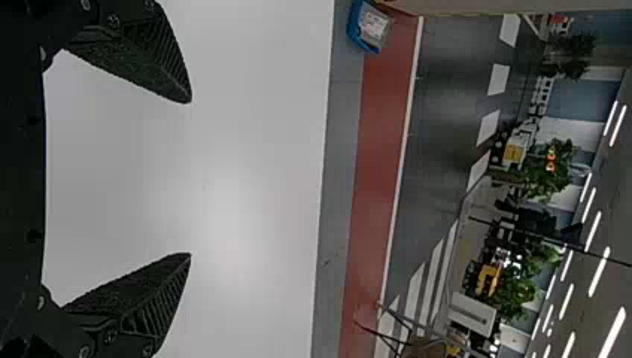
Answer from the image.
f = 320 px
Guess how far pixel (383, 58) is from the lens.
1) 5.27 m
2) 2.31 m
3) 3.49 m
2
Guess how far pixel (561, 234) is from the lens.
1) 5.57 m
2) 3.48 m
1
Guess how far pixel (540, 108) is from the lens.
1) 23.08 m
2) 45.78 m
3) 11.64 m
3
